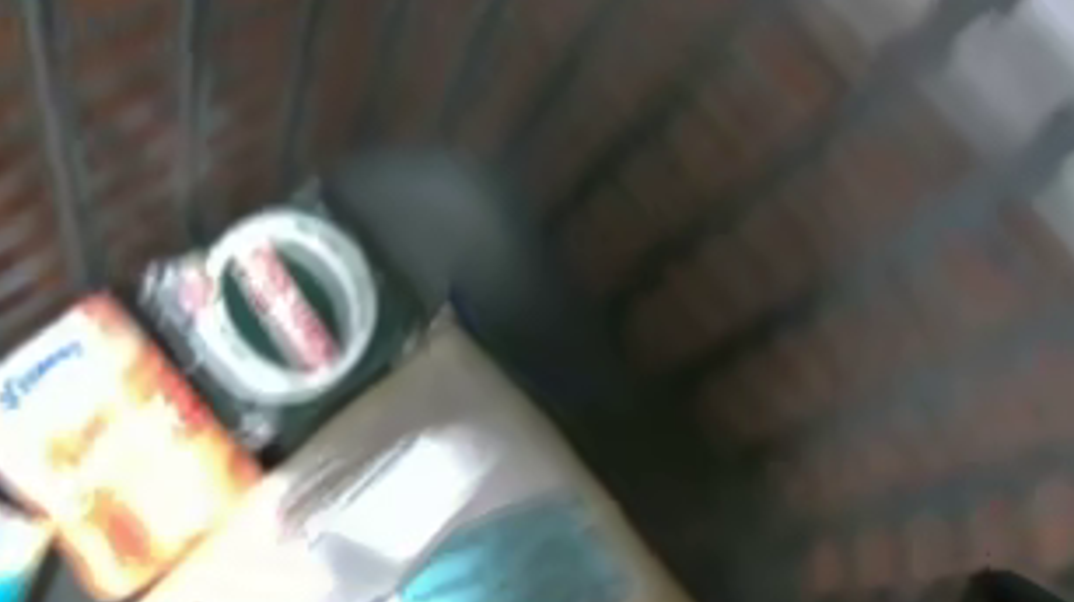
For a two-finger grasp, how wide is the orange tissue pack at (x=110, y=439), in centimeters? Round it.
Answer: I'd put it at 8 centimeters.
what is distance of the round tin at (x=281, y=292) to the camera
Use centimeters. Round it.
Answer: I'd estimate 37 centimeters.
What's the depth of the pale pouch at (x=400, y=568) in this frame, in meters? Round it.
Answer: 0.34 meters.
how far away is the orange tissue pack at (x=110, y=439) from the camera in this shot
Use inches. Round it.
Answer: Its depth is about 13 inches.
